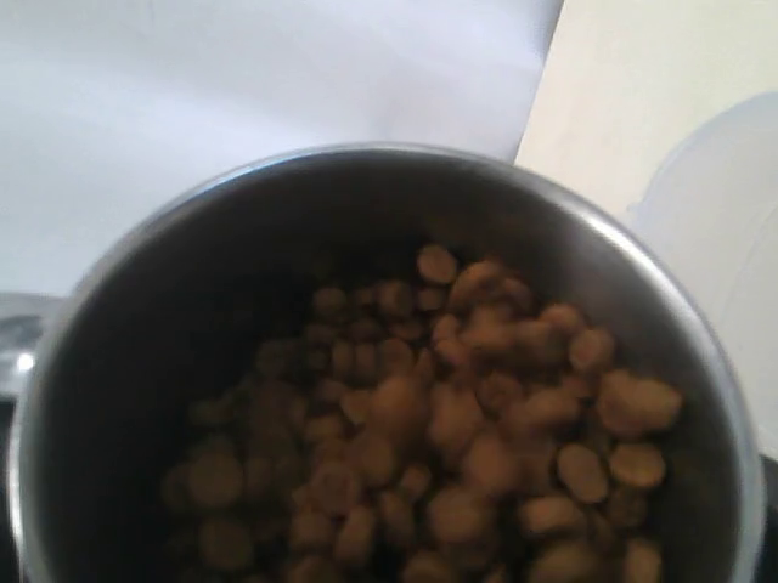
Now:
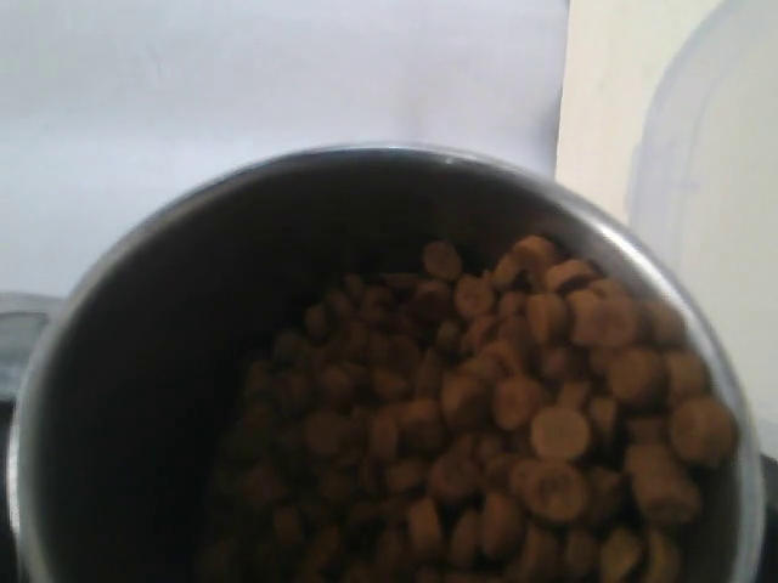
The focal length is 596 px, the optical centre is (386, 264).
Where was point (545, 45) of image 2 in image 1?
[517, 96]
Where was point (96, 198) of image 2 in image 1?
[58, 127]
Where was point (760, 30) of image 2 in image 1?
[708, 135]
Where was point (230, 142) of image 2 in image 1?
[210, 107]
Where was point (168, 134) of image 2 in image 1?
[150, 82]
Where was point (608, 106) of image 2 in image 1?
[561, 165]
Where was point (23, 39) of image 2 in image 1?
out of view
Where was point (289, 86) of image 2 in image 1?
[281, 69]
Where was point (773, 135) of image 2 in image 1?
[699, 226]
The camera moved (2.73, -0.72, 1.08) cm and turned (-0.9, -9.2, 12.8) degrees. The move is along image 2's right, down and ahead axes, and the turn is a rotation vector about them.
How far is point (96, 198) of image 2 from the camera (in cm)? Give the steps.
Match in image 1: (58, 127)
Lens distortion: small
Corrected for the turn = (58, 127) rotated by (0.9, 9.2, -12.8) degrees = (151, 188)
Parallax in x = 151 − 96 = 55 px
Pixels from centre = 151 − 386 = -235 px
Depth = (focal length × move right − pixels from centre × move ahead) ÷ parallax = (596 × 2.73 − (-235) × 1.08) ÷ 55 = (1627.08 − (-253.8)) ÷ 55 = 1880.88 ÷ 55 = 34.2 cm
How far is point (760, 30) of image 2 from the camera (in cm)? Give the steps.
Match in image 1: (708, 135)
Lens distortion: small
Corrected for the turn = (708, 135) rotated by (0.9, 9.2, -12.8) degrees = (802, 24)
Parallax in x = 802 − 760 = 42 px
Pixels from centre = 802 − 386 = 416 px
Depth = (focal length × move right − pixels from centre × move ahead) ÷ parallax = (596 × 2.73 − 416 × 1.08) ÷ 42 = (1627.08 − 449.28) ÷ 42 = 1177.8 ÷ 42 = 28.0 cm
